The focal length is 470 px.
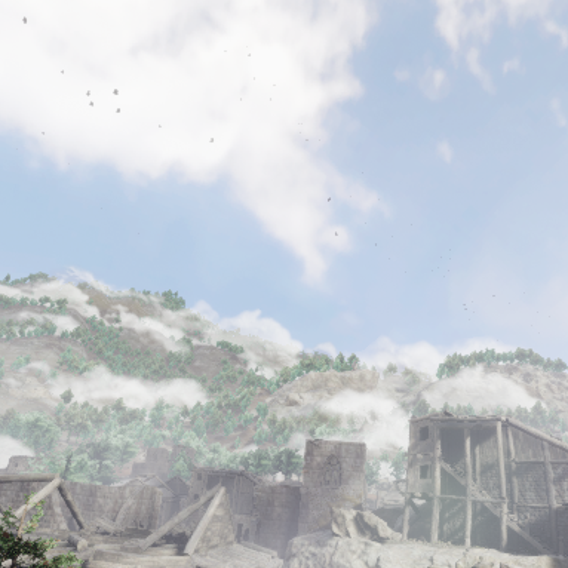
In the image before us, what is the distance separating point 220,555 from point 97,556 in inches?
227

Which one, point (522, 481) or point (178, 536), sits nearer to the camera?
point (178, 536)

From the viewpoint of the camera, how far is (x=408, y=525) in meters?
31.7

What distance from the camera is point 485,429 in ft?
101

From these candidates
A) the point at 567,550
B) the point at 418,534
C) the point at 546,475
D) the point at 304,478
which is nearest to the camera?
the point at 567,550

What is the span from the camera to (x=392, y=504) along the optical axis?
60.3 meters

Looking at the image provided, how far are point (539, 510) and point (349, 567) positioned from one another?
13.2 meters

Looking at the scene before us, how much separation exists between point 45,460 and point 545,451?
245 feet

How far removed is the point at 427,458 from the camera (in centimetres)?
3273

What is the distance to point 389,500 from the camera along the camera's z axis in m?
63.0

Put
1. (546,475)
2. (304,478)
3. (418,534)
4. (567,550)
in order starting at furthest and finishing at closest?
(304,478), (418,534), (546,475), (567,550)

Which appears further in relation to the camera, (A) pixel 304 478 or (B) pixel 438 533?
(A) pixel 304 478

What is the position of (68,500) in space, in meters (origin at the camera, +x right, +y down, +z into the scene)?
(-12.07, 12.67, 27.93)

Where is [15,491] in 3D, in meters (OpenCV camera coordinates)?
(-20.47, 16.52, 38.49)

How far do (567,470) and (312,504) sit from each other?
24123 mm

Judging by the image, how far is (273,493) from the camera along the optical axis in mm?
46534

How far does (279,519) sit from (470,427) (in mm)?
23443

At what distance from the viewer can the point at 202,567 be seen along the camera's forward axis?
20.1m

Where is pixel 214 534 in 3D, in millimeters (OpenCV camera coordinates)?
(-3458, 13134, 23988)

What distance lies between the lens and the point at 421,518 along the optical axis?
33.0 m

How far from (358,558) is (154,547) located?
12.1 m

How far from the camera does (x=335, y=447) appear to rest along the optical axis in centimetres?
4575

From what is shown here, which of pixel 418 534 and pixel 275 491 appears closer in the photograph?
pixel 418 534
